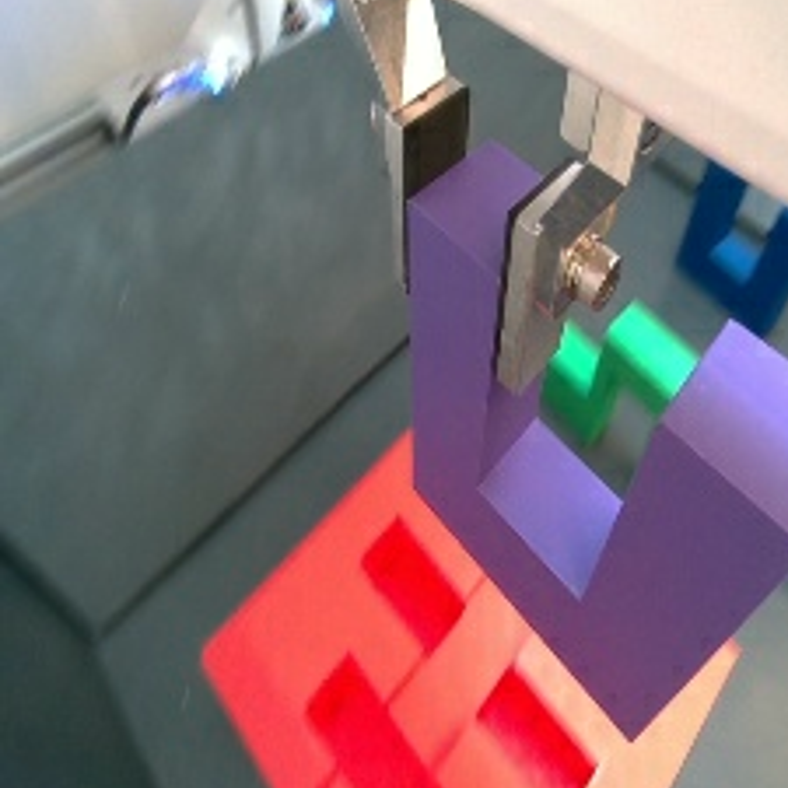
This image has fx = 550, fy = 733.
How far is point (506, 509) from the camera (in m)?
0.17
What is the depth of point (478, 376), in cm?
14.3
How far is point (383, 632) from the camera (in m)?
0.33
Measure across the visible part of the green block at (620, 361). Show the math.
Real size ≈ 11.0 cm
Edges: (561, 421), (660, 322)
Size in the image = √((660 − 561)² + (421 − 322)²) = 140 px
